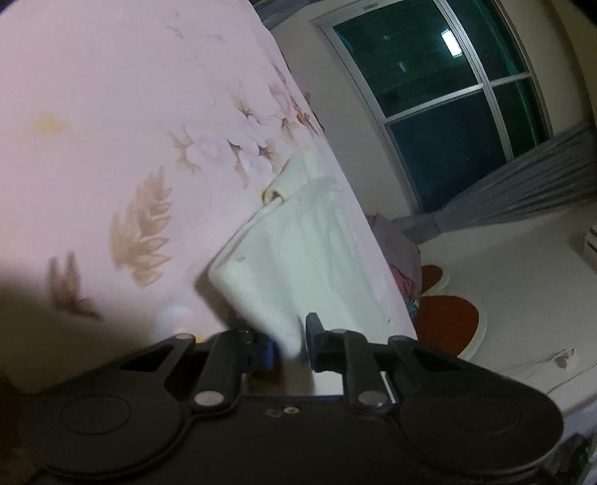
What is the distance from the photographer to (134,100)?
9.2 centimetres

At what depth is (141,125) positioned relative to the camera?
0.309 ft

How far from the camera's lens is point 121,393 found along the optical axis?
0.05 metres

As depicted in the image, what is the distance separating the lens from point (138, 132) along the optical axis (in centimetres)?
9.2

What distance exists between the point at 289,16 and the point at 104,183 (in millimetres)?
2043

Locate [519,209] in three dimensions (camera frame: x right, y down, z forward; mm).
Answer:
(1766, -343, 1605)

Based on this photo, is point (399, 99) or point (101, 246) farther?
point (399, 99)

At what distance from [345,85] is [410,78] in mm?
473

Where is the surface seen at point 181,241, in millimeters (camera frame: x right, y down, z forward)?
(-43, -4, 102)

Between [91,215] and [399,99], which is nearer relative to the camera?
[91,215]

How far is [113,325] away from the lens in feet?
0.23

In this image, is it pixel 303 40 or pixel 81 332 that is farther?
pixel 303 40

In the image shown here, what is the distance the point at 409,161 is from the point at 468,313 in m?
1.13

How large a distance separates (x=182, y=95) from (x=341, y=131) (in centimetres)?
185.1

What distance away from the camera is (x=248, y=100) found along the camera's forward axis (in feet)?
0.66

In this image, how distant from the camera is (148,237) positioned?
87mm

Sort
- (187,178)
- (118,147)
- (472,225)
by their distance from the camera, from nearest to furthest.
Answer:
1. (118,147)
2. (187,178)
3. (472,225)

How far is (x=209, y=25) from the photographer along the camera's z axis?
0.582ft

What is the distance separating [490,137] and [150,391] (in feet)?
7.55

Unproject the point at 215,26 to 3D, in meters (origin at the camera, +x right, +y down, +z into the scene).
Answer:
(-0.073, -0.212, 0.187)

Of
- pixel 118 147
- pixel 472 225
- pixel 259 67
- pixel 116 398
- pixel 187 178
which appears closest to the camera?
pixel 116 398

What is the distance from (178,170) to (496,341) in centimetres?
172.2

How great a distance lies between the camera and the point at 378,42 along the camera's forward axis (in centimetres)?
142.7
